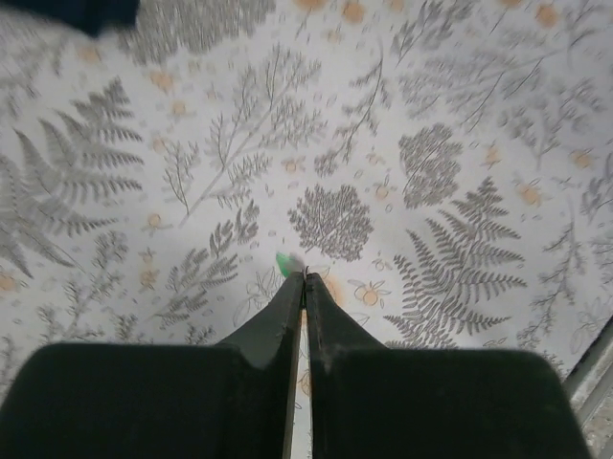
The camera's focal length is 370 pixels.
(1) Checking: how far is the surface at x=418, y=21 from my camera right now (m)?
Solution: It's 0.312 m away.
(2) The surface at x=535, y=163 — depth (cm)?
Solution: The surface at x=535, y=163 sits about 30.1 cm away.
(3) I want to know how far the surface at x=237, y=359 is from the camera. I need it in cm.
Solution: 3.9 cm.
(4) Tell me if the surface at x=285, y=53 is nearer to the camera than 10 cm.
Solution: No.
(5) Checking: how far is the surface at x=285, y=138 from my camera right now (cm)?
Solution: It's roughly 28.6 cm from the lens.
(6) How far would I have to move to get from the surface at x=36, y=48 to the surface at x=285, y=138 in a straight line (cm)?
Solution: The distance is about 20.2 cm.
